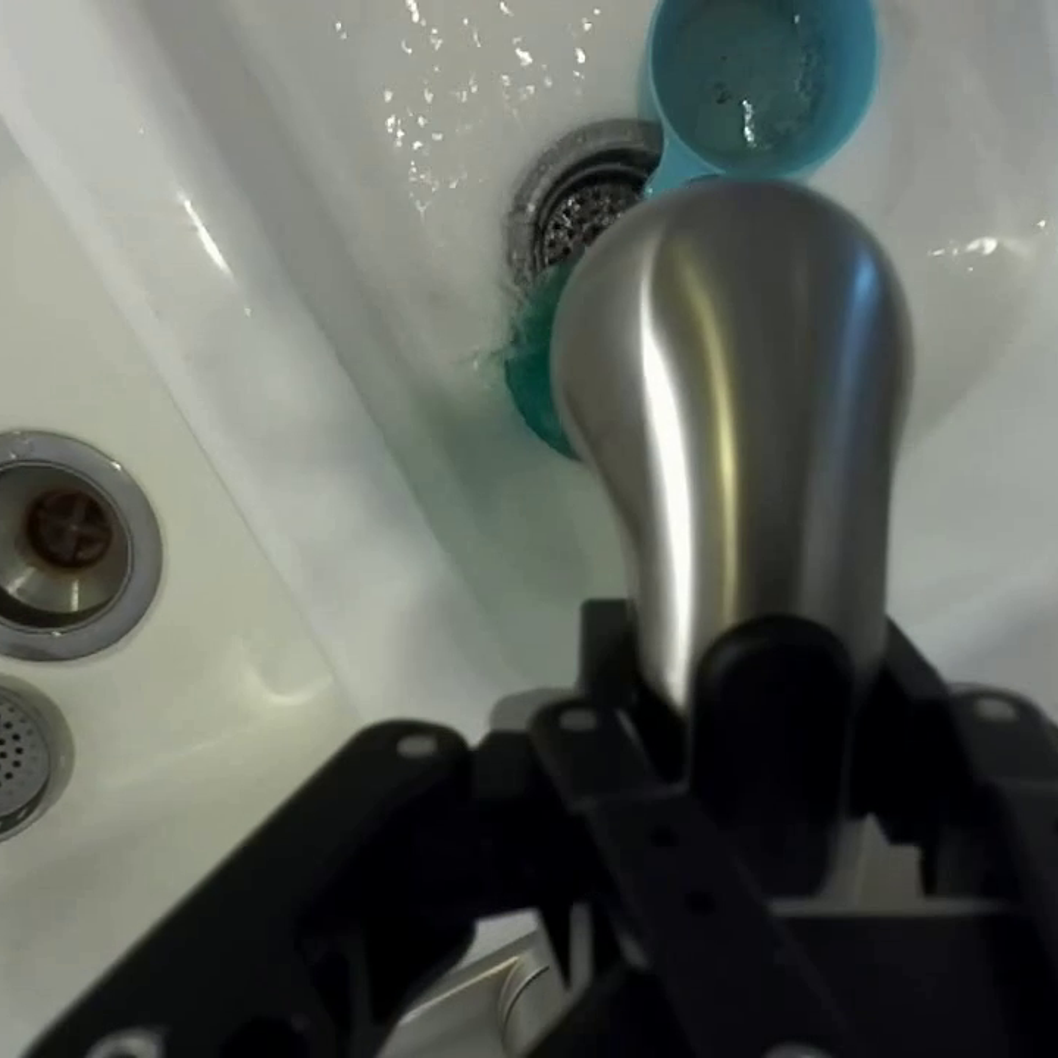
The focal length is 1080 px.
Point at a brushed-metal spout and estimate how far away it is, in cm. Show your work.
Pixel: (739, 384)
Edge pixels: (686, 189), (800, 615)
Size in the image = √((800 - 686)² + (615 - 189)²) = 441 px
Real size ≈ 6.2 cm
Distance from the camera = focal length · real size / size in the image = 1080 · 6.2 / 441 = 15.2 cm
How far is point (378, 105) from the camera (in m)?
0.482
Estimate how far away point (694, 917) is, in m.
0.086
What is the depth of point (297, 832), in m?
0.105
